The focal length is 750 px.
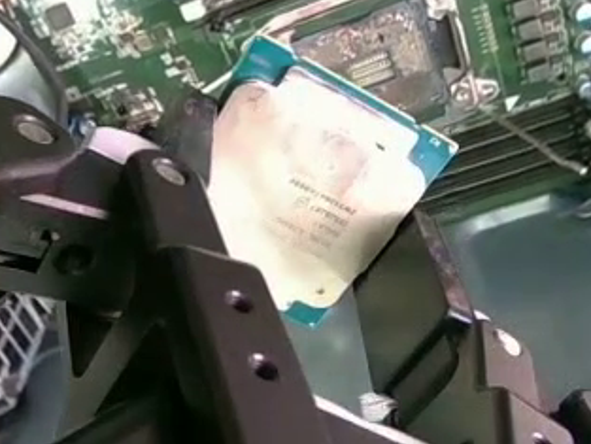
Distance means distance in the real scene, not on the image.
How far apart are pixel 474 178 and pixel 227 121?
248mm

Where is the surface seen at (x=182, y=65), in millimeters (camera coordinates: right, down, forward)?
(-52, -71, 341)

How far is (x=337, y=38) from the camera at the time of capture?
1.097 feet

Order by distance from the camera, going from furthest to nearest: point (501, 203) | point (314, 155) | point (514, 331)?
1. point (501, 203)
2. point (514, 331)
3. point (314, 155)

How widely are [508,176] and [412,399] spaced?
0.260 metres

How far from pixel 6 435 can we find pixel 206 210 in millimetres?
304

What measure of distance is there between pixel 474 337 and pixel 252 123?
0.056 metres

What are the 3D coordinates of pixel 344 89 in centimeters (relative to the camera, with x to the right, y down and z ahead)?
(0.9, -2.5, 14.6)

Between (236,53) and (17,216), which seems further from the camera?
(236,53)

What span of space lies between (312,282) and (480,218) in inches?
9.37

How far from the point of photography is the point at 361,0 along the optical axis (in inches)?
12.90

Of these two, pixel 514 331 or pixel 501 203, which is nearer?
pixel 514 331

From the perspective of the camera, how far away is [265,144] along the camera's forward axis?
0.476 ft

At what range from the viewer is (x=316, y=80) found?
0.143 m

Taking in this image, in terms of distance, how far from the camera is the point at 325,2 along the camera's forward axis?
0.328 metres

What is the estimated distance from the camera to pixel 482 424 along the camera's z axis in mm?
103

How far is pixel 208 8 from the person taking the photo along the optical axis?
323mm

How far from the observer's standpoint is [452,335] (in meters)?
0.132

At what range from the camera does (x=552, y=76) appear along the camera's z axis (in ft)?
1.140

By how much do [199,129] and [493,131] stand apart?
0.249m

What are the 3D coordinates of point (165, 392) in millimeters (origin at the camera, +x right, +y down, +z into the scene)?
(-14, 19, 81)

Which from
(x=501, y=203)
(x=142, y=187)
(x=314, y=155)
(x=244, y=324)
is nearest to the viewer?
(x=244, y=324)
